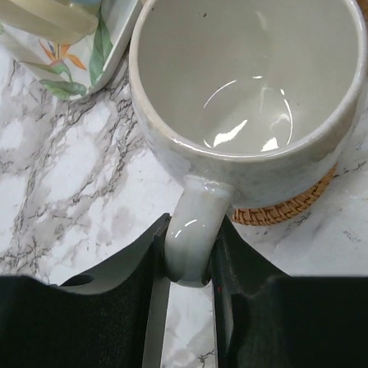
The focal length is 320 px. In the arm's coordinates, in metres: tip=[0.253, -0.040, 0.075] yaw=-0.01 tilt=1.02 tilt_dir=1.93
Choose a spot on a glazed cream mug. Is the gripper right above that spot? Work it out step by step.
Glazed cream mug: at (249, 94)
Where the gripper would land: (241, 213)
Offset right in the image ≈ 0.017 m
Offset up in the image ≈ 0.064 m
Image right, in the arm's axes = (cos(yaw), sin(yaw)) = (cos(-0.01), sin(-0.01)) = (1.000, -0.010)
Image up, in the arm's axes = (-sin(yaw), cos(yaw)) = (0.010, 1.000)
Move = offset right × image right + offset up × image up = 0.017 × (1.000, -0.010) + 0.064 × (0.010, 1.000) = (0.018, 0.064) m
Target = tip + move = (0.253, -0.040) + (0.018, 0.064) = (0.271, 0.024) m
Distance to move = √(0.018² + 0.064²) = 0.066 m
Lined up (within 0.02 m)? 0.066 ≥ 0.02, so no
